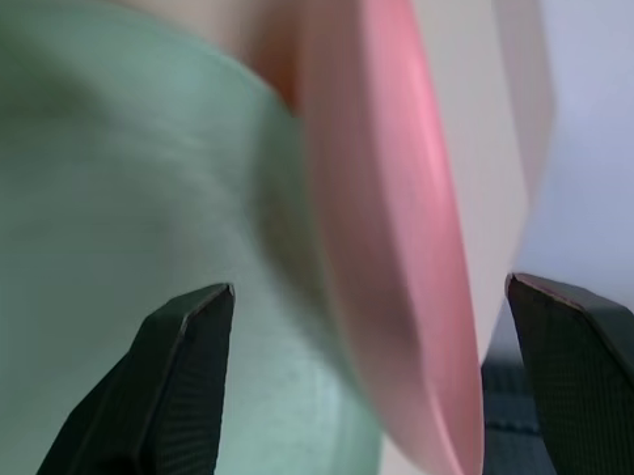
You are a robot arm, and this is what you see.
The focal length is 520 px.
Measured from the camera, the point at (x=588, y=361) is 2.9 in away.
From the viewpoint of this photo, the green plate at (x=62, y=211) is 4.5 in away.
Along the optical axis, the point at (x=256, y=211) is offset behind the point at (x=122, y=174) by 1.6 in.
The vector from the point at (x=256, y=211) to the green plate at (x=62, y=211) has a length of 2.5 in.
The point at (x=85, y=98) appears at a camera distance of 4.6 in.
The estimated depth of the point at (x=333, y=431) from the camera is 7.7 in.
